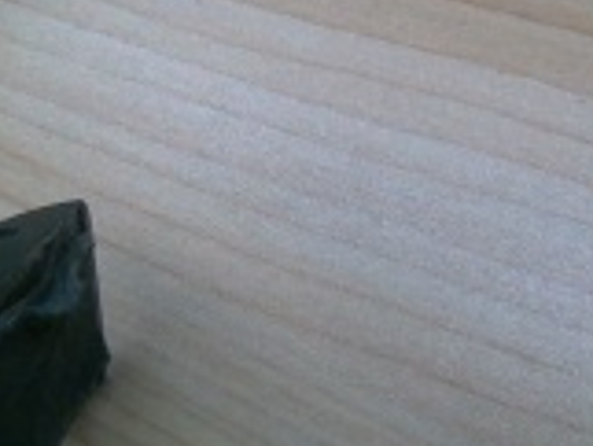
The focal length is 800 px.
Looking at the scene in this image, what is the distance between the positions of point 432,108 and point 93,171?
0.050 metres

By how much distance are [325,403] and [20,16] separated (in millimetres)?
79

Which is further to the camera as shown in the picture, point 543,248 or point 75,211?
point 543,248

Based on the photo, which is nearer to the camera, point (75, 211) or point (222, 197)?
point (75, 211)

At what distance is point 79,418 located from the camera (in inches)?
3.99

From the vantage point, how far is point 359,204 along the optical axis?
0.111m

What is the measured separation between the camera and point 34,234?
8.0 centimetres

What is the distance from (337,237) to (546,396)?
3.4 cm

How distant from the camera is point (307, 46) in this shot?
0.404ft

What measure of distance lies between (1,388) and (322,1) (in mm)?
81

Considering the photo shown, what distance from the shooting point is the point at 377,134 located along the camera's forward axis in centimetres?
11.5

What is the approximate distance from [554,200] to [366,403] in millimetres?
38

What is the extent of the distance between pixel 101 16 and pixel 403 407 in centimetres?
7.7

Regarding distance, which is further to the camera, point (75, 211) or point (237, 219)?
point (237, 219)

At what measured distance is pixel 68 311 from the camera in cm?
8.1

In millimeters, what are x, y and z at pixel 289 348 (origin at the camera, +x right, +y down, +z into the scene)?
(-1, 16, 103)

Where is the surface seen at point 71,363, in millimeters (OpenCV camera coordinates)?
(-23, 14, 84)

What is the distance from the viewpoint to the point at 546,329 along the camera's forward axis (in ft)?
0.332

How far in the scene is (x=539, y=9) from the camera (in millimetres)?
123

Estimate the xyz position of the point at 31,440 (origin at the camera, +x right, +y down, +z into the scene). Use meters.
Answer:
(-0.024, 0.020, 0.076)

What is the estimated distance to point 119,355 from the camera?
0.104m
